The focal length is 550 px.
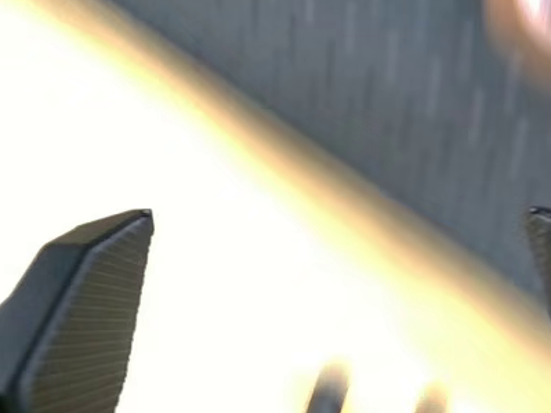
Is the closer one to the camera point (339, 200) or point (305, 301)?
point (305, 301)

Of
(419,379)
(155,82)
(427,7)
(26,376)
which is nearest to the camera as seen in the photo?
(26,376)

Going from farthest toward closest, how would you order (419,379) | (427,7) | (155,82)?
1. (155,82)
2. (419,379)
3. (427,7)

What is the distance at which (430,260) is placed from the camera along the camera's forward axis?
1.059ft

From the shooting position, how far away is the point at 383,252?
0.313 m

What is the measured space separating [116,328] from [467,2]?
20.1 cm

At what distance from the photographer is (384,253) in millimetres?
313

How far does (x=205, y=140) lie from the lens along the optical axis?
0.309 metres

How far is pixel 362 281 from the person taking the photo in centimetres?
29.5

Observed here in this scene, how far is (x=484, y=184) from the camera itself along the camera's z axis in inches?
10.96

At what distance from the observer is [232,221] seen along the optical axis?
0.286 meters

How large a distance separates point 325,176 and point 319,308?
87mm

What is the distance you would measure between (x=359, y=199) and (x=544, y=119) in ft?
0.390

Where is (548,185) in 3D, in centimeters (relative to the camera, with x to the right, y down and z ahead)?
(13.2, -1.0, 25.9)

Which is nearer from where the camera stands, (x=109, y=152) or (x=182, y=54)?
(x=109, y=152)

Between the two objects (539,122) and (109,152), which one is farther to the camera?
(109,152)

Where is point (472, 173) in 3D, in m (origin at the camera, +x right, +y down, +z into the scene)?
(0.102, -0.017, 0.277)

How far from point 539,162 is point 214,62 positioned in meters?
0.184

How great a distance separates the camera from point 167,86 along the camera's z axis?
323 mm

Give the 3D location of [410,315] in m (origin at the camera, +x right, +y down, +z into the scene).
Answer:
(0.073, 0.058, 0.294)

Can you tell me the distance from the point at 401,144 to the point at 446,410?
135 mm

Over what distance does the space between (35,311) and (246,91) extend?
265 mm

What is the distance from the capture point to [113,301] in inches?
3.30
